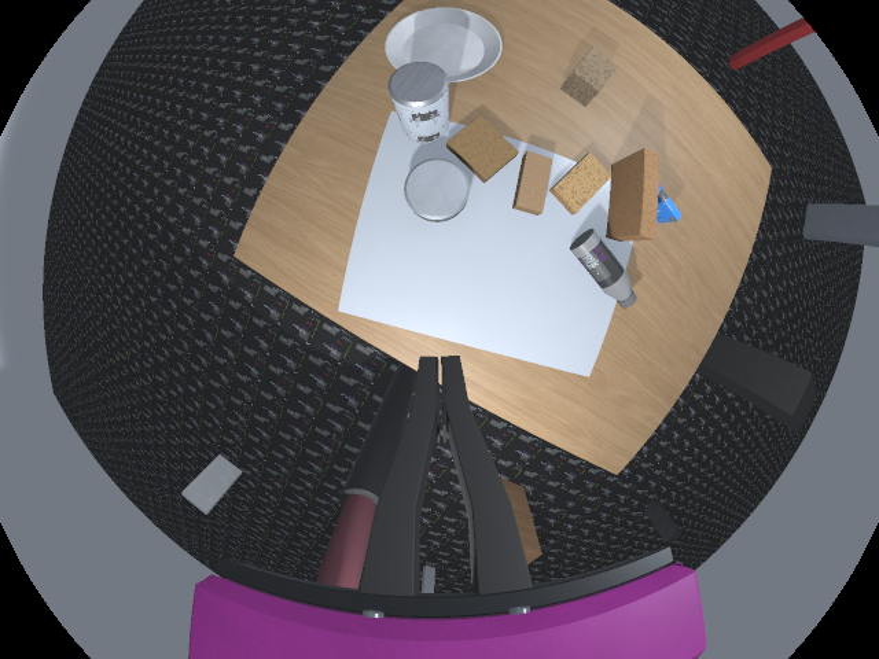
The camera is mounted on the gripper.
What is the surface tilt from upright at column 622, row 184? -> 0 deg
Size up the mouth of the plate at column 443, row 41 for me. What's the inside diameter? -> 0.173 m
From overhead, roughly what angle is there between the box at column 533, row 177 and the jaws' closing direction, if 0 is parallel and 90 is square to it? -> 76 deg
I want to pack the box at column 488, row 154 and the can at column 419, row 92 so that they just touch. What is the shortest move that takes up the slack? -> 0.015 m
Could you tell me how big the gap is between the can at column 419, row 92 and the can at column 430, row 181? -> 0.034 m
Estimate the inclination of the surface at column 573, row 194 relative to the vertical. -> 90 deg
